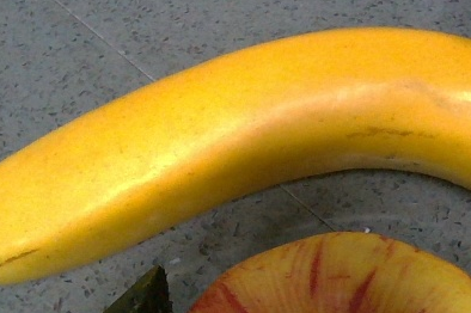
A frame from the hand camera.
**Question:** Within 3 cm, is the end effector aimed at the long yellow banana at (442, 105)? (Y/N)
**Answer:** N

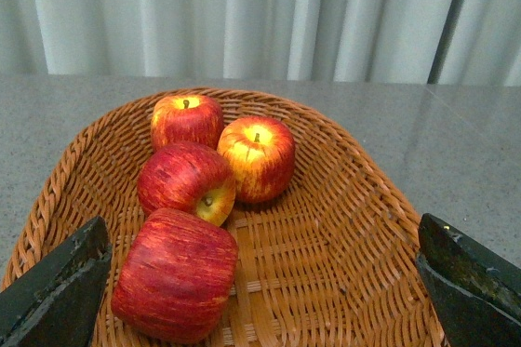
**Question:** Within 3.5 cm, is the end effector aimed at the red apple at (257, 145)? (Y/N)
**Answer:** N

